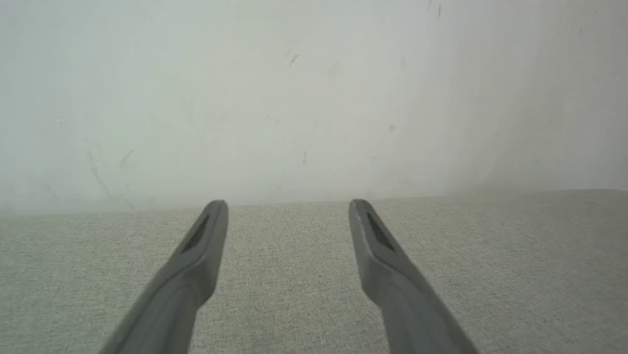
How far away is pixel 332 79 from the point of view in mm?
386

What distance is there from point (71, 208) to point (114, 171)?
0.08 m

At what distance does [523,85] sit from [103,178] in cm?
60.3

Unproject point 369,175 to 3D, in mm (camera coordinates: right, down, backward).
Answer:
(83, -4, -476)

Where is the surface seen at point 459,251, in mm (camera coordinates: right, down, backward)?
(111, 56, -245)

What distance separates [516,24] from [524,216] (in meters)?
0.28

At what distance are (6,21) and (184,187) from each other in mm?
247

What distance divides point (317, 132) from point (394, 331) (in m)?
0.36

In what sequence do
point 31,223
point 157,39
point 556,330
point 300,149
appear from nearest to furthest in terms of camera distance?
point 556,330, point 31,223, point 157,39, point 300,149

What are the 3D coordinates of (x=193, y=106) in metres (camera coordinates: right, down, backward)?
(-0.141, -0.083, -0.357)

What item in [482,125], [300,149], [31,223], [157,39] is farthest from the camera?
[482,125]

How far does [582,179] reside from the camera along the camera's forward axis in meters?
0.63

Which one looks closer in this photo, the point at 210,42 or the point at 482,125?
the point at 210,42

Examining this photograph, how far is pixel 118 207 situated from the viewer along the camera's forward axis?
1.306 ft

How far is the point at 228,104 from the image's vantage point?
36.6 cm

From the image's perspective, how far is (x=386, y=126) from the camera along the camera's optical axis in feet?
1.45

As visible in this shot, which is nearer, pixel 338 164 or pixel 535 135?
pixel 338 164

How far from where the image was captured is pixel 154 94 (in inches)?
13.34

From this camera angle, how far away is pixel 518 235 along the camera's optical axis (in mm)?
272

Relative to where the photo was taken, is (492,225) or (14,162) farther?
(14,162)

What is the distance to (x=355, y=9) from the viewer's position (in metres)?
0.35

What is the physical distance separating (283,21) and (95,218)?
10.65 inches

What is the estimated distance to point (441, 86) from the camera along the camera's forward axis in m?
0.43
